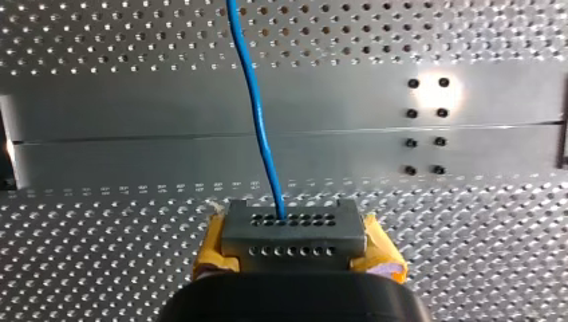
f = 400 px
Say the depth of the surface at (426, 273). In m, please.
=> 0.460 m
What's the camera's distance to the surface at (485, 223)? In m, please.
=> 0.447 m
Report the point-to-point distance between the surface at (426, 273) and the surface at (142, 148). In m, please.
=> 0.342 m
